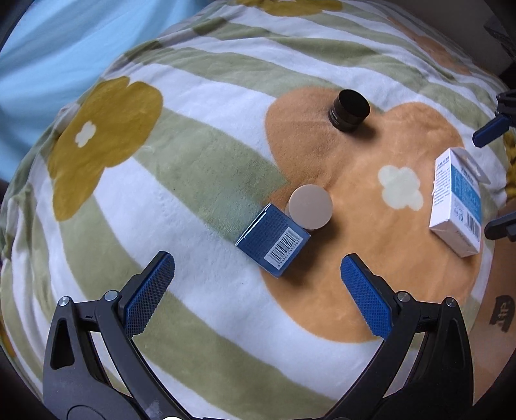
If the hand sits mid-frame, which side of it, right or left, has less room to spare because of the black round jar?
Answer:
right
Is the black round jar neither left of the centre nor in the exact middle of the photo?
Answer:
yes
